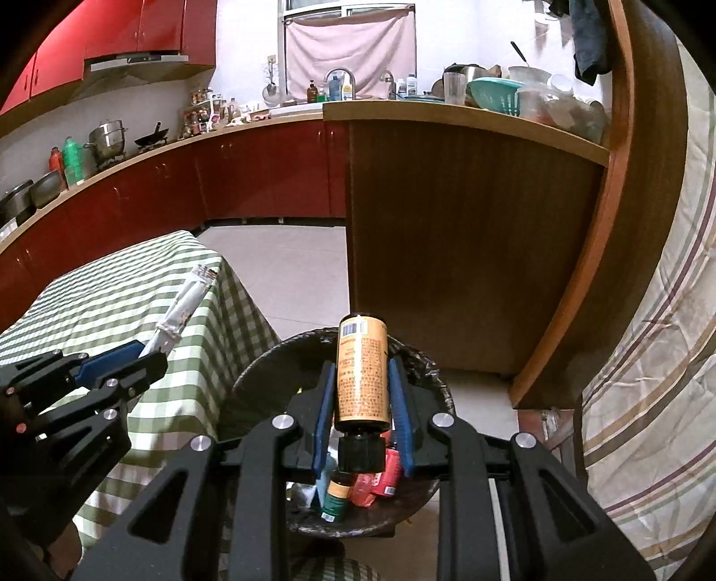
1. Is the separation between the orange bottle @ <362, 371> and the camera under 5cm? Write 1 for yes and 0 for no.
0
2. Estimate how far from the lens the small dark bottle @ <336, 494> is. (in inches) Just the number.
8.9
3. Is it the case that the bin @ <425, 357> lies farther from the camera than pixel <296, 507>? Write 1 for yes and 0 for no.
1
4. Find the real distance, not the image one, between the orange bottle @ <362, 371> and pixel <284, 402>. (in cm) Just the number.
22.4
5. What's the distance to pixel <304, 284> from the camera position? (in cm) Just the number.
131.8
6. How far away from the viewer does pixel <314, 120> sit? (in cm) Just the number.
134.2
